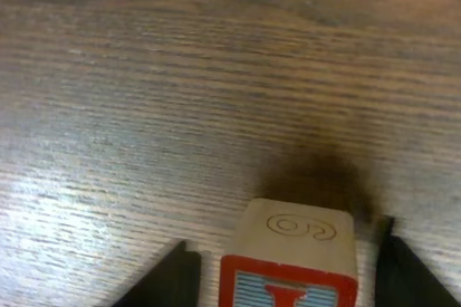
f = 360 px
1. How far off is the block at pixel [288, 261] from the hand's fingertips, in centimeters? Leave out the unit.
2.0
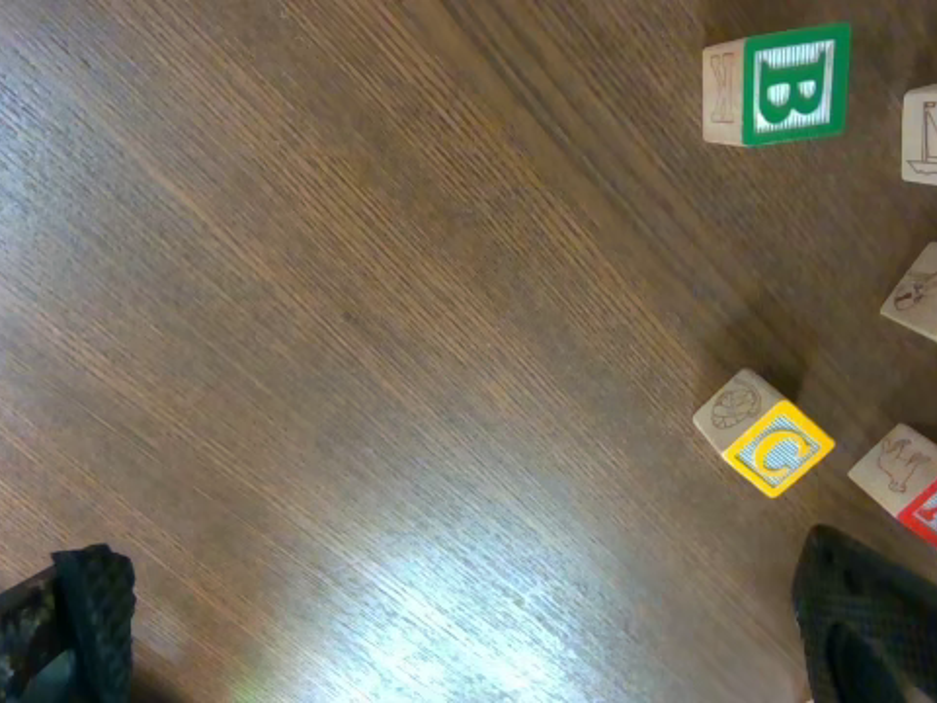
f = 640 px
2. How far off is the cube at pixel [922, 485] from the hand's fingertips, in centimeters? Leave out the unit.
22.2
